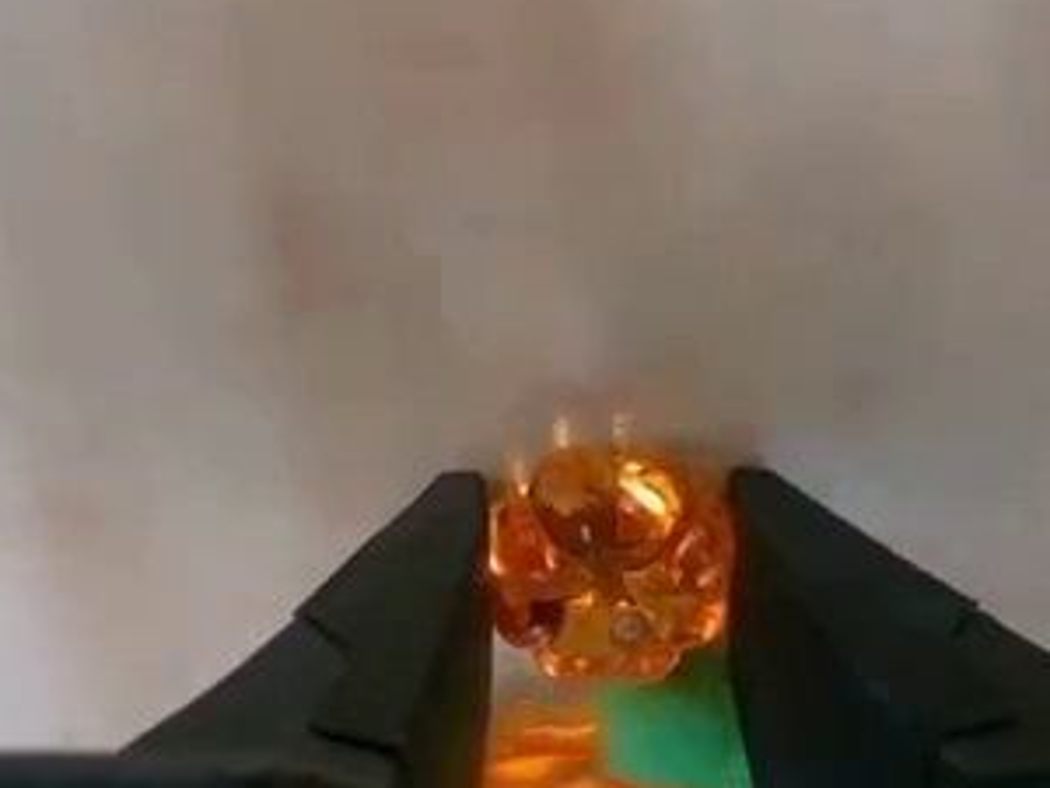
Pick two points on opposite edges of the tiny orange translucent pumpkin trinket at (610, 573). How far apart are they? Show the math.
Real size ~ 2.2 cm
Edge pixels: (610, 446), (610, 677)
Size in the image = 677 - 446 = 231 px
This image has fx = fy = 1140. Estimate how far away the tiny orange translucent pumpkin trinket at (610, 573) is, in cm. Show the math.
Depth = focal length * real size / size in the image = 1140 * 2.2 / 231 = 10.9 cm
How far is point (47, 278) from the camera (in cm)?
10.7
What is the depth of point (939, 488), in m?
0.112
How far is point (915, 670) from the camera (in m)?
0.068
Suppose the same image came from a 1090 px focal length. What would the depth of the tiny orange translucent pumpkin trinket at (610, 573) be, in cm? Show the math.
Depth = focal length * real size / size in the image = 1090 * 2.2 / 231 = 10.4 cm
